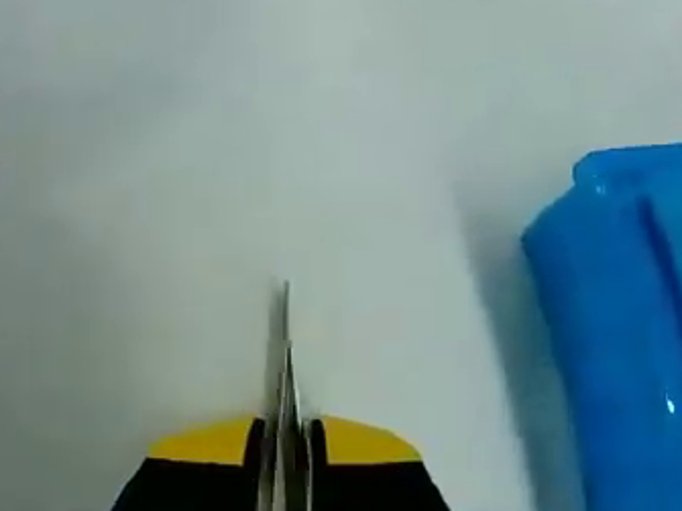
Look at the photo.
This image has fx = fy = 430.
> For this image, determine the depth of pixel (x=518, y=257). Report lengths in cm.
16.7
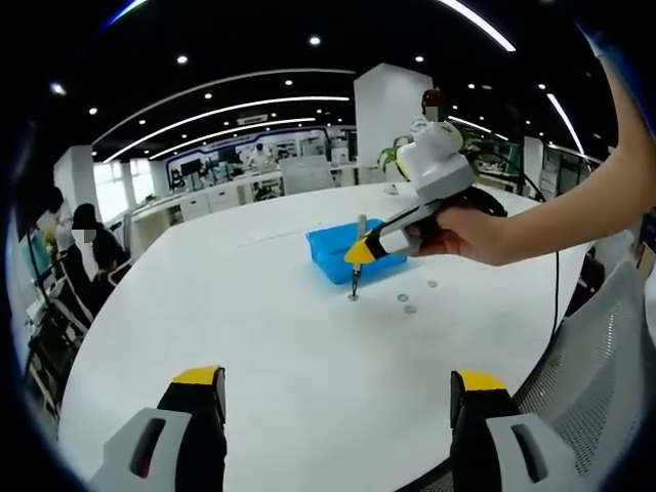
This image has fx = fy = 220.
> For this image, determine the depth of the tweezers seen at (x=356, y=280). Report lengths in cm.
31.2
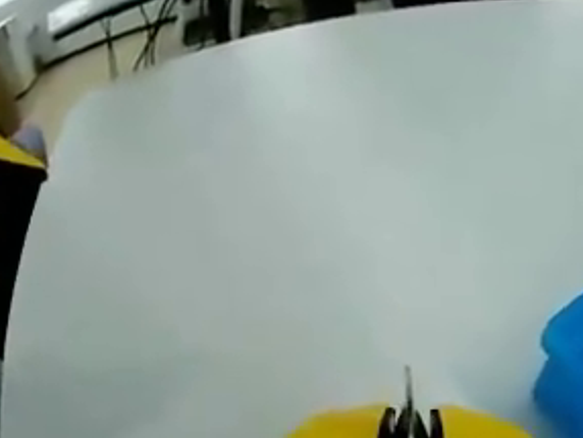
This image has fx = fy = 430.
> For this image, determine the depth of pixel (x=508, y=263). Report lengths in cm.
22.4
